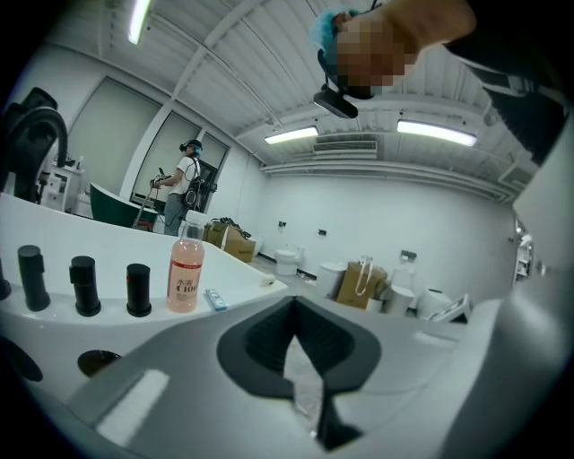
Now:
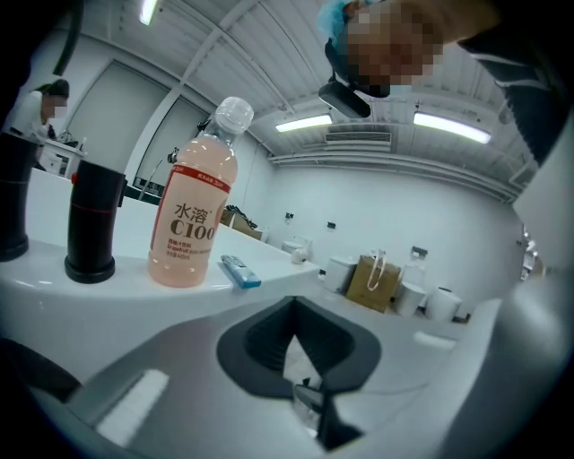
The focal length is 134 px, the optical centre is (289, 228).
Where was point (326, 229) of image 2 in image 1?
[317, 236]
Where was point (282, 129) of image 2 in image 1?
[271, 141]
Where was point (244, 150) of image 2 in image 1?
[236, 160]
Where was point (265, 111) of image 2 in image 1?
[255, 124]
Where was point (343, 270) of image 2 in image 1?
[332, 276]
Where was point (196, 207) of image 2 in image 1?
[185, 279]
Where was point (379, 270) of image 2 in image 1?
[367, 275]
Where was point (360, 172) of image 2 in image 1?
[348, 179]
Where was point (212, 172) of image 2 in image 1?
[190, 263]
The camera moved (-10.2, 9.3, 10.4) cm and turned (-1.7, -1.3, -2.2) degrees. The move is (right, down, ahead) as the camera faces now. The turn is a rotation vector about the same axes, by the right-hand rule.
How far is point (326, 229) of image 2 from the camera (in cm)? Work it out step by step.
In image 1: (317, 236)
Lens distortion: small
With the camera's turn undone = (317, 236) rotated by (1.7, 1.3, 2.2) degrees = (320, 233)
Parallax in x = 320 - 326 = -6 px, too small to triangulate
Depth by eye ≈ 274.7 cm
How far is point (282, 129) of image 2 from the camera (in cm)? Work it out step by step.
In image 1: (271, 141)
Lens distortion: too large to triangulate
Depth by eye ≈ 226.5 cm
